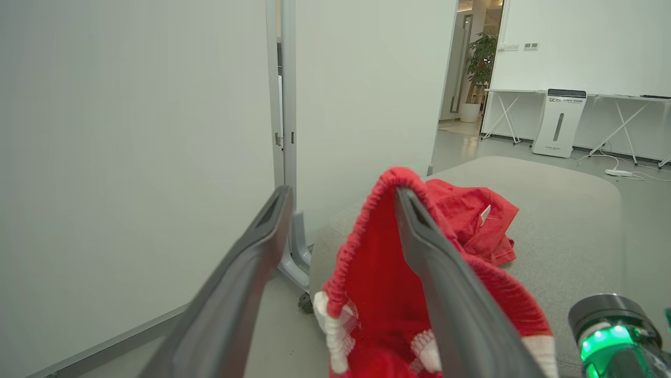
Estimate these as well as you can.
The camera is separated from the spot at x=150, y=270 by 58.1 cm.
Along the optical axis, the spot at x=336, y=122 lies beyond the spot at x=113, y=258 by 34.8 cm.
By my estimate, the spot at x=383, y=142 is 109.0 cm from the camera.
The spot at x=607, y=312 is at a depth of 14.2 cm.
